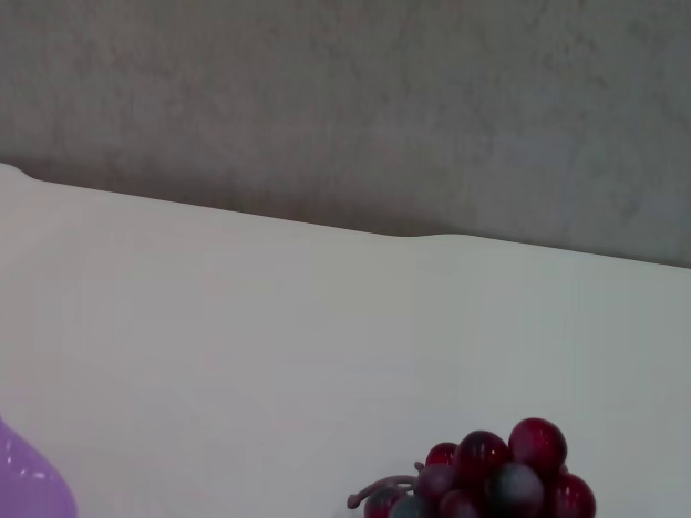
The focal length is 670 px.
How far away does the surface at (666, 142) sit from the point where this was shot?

The camera is 47.8 centimeters from the surface at (666, 142).

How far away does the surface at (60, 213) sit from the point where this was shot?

The camera is 54.7 centimeters from the surface at (60, 213).

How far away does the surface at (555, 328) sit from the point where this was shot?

The camera is 43.2 centimeters from the surface at (555, 328).

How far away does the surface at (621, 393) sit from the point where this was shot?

The camera is 37.3 centimeters from the surface at (621, 393).

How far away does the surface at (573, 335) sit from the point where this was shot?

The camera is 42.5 centimeters from the surface at (573, 335).

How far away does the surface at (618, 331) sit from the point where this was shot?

The camera is 43.4 centimeters from the surface at (618, 331).

